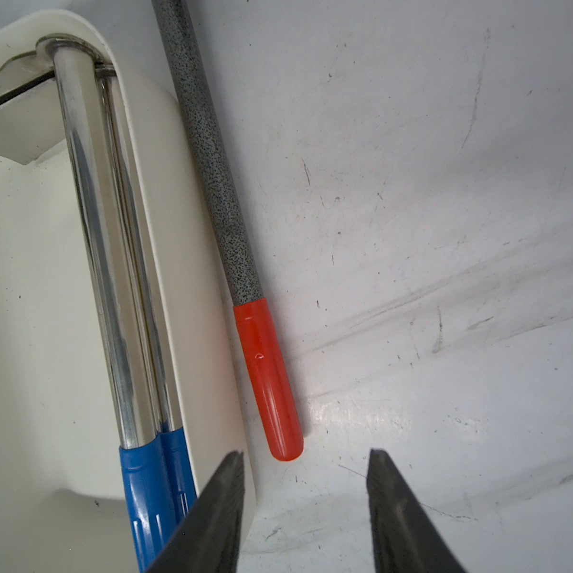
The arm's lateral step to align the jaws with the blue grip @ x=145, y=474 is 11 cm to the left.
In the wrist view, the vertical jog that puts the tool tip in line with the blue grip @ x=145, y=474 is 11 cm down.
The gripper's remaining advance to be level with the blue grip @ x=145, y=474 is 7 cm.
